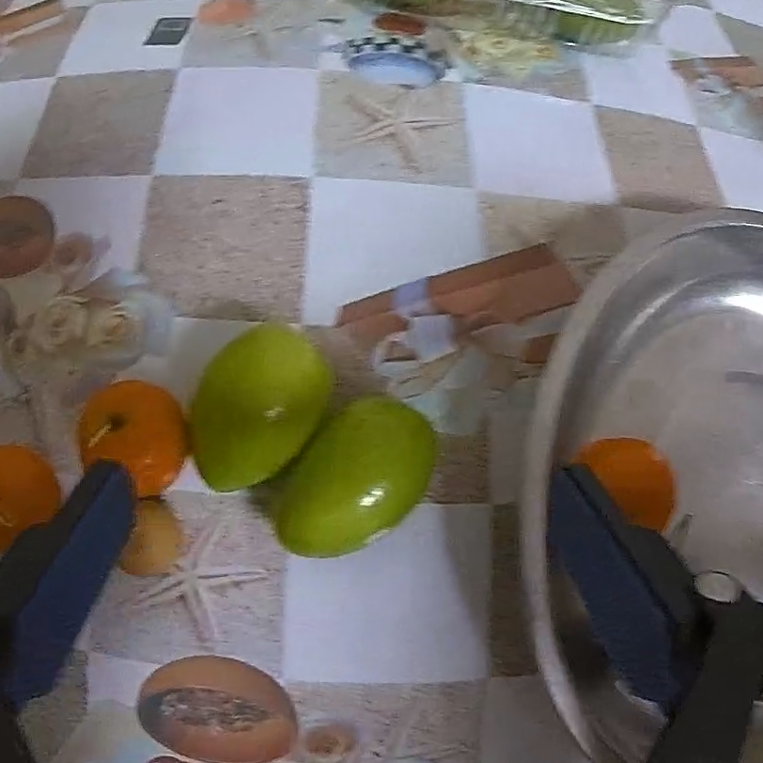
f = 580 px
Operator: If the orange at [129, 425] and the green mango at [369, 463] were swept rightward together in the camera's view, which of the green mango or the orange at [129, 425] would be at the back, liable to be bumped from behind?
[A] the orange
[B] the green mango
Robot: [A]
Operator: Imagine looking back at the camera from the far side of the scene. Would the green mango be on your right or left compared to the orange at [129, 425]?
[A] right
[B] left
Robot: [B]
